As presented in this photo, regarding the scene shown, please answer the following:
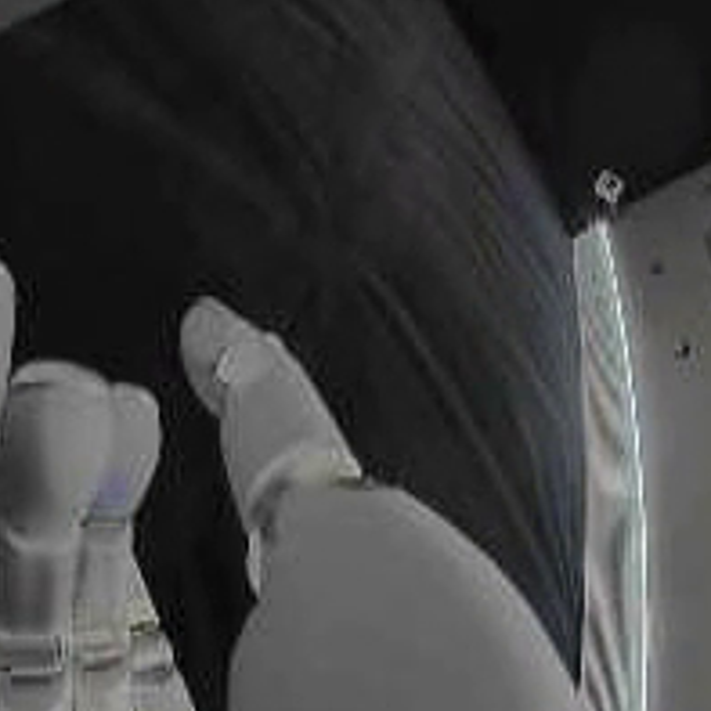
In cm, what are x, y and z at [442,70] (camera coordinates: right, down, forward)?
(41.4, -101.7, 213.7)

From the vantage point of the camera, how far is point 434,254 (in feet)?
4.673

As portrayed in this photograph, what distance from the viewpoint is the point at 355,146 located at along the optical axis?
126.5 cm

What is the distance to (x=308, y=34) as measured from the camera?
4.262ft

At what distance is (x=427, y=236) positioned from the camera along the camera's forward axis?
4.685ft

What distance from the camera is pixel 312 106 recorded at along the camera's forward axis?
1.167m

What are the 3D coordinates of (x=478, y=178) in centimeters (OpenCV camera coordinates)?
(50.4, -58.1, 199.9)

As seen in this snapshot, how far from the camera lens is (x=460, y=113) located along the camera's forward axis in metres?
2.103

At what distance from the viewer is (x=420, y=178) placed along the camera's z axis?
1522 mm

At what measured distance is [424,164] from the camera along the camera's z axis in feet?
5.198

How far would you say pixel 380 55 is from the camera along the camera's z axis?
163.9cm
